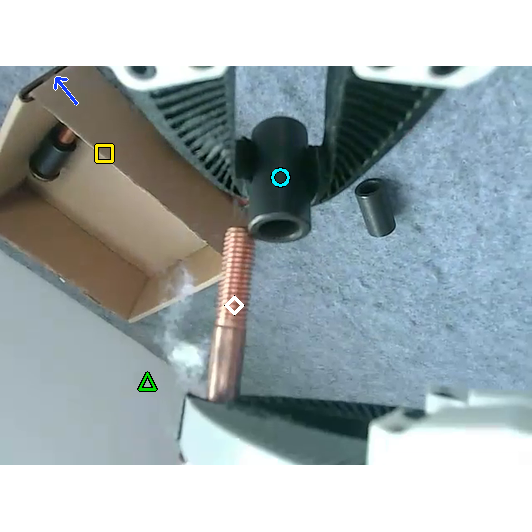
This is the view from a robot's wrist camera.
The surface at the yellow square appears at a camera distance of 20.5 centimeters.
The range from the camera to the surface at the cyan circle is 10.7 centimeters.
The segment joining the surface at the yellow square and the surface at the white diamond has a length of 14.1 centimeters.
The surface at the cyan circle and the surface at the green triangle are 45.8 centimeters apart.
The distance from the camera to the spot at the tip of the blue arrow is 19.9 centimeters.
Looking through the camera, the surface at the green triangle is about 50.0 centimeters away.
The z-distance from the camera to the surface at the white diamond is 11.0 centimeters.
